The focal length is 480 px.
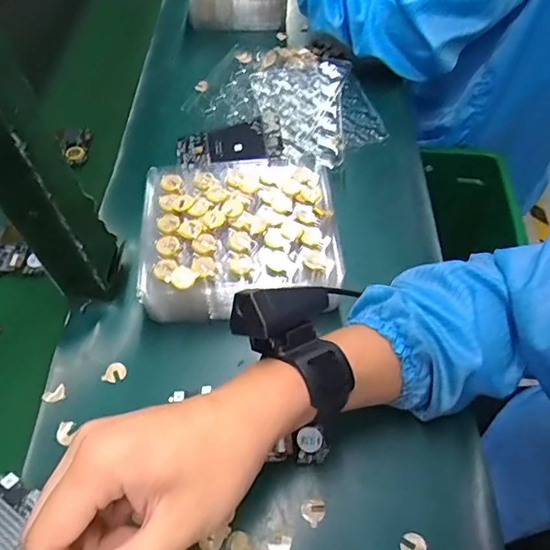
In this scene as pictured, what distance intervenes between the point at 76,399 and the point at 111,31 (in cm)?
80.3

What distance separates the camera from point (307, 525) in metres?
0.35

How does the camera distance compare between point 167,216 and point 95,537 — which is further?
point 167,216

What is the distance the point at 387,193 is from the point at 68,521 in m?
0.44

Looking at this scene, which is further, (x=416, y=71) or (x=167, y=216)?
(x=416, y=71)

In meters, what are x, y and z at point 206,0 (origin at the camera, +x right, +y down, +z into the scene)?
(-0.099, -0.396, 0.689)

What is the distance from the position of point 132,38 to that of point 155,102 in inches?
15.96

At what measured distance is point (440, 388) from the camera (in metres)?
0.34

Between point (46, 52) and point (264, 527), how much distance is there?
1.66 metres

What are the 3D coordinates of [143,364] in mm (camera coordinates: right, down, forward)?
(-117, 79, 425)

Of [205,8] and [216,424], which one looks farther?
[205,8]

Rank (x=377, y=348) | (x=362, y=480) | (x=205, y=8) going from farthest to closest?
(x=205, y=8), (x=362, y=480), (x=377, y=348)

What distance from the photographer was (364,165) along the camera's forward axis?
1.822 ft

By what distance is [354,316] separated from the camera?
0.38 m

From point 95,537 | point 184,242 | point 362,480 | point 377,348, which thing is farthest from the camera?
point 184,242

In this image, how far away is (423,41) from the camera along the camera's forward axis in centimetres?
58.0

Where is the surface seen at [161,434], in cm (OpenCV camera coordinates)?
(-5.7, 8.0, 24.1)

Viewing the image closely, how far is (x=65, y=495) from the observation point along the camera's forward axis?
0.22m

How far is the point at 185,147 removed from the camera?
0.57 meters

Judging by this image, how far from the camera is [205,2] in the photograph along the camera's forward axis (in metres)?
0.69

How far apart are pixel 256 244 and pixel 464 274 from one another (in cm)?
17.1

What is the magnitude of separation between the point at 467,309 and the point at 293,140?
30.8cm

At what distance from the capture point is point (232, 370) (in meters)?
0.41
